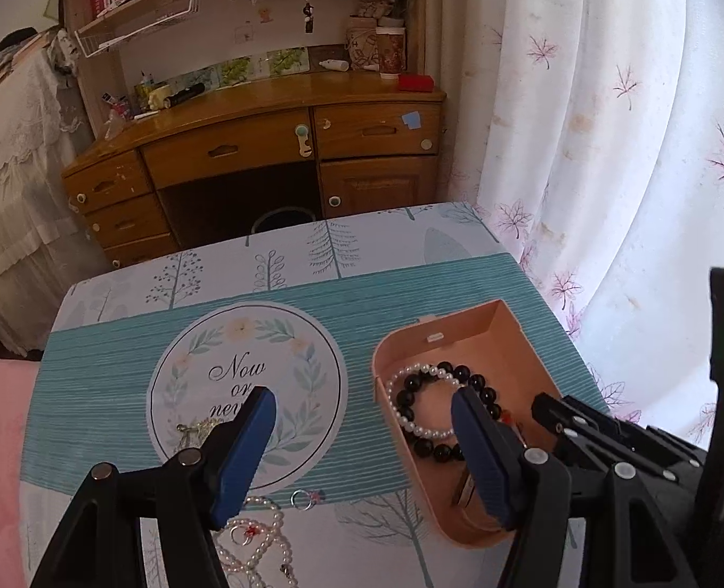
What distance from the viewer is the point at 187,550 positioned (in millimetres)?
43

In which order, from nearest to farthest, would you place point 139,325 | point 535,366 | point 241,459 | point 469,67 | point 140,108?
point 241,459 < point 535,366 < point 139,325 < point 469,67 < point 140,108

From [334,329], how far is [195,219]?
837 mm

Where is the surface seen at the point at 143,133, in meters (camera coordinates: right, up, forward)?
(-0.642, 0.473, 0.717)

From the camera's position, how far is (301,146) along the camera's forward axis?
0.79 meters

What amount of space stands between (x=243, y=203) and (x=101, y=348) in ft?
2.35

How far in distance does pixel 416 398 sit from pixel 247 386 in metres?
0.15

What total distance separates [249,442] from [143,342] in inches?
12.49

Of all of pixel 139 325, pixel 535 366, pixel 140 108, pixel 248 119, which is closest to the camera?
pixel 535 366

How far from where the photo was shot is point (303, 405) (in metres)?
0.27

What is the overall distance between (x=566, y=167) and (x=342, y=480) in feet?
1.54

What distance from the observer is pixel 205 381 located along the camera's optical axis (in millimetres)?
285

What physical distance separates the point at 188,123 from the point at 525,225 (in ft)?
2.87

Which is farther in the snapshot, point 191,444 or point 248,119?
point 248,119

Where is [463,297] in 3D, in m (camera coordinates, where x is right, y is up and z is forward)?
(0.110, -0.004, 0.343)

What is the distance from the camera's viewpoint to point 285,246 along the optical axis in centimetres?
41.5

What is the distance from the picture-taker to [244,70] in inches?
40.34

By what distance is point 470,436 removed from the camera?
3.46 inches

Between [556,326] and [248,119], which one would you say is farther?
[248,119]

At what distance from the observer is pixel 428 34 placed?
74.2 centimetres

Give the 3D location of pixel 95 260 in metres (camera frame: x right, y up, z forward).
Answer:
(-0.998, 0.131, 0.923)

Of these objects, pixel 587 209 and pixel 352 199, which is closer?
pixel 587 209

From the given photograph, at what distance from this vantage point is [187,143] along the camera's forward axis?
72.9cm
